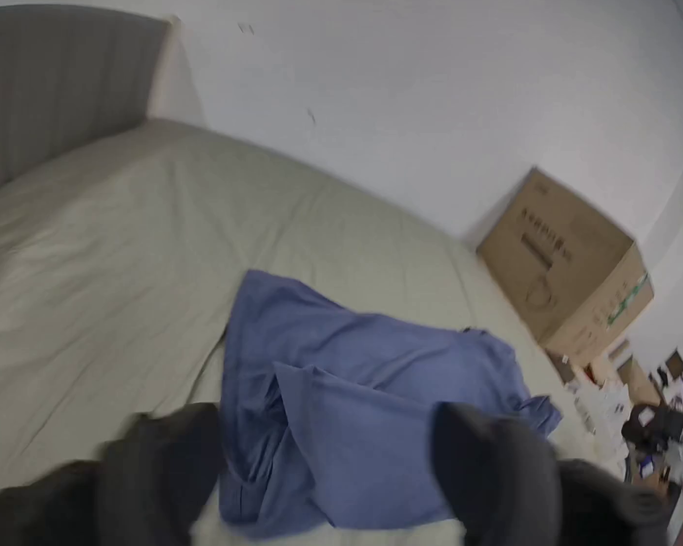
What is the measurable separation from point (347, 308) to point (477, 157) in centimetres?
94.4

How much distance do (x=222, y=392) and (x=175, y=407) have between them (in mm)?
50

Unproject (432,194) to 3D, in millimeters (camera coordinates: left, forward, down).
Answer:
(-378, 1093, -326)

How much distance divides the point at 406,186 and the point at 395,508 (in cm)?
105.6

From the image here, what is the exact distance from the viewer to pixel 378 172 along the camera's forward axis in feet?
3.38

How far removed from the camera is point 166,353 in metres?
0.24

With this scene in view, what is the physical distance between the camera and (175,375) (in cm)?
23.2

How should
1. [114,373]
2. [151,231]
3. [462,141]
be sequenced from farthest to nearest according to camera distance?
[462,141] → [151,231] → [114,373]

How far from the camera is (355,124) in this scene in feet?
3.00

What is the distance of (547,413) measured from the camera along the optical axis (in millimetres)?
411

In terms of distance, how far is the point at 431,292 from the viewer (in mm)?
639

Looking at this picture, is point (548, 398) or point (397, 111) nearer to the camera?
point (548, 398)

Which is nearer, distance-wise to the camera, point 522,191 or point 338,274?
point 338,274

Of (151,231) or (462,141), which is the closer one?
(151,231)

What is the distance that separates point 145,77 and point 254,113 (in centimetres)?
41.1

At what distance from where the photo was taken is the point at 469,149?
977 mm

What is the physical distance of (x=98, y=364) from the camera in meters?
0.19

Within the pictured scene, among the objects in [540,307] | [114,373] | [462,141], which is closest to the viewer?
[114,373]

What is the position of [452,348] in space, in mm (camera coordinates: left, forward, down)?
(-209, 481, 138)

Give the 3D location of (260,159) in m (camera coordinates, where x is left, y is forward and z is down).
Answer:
(0.251, 0.814, -0.365)

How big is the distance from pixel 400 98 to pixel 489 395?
0.95m

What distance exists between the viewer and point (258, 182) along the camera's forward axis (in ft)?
2.17

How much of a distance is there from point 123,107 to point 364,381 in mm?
956
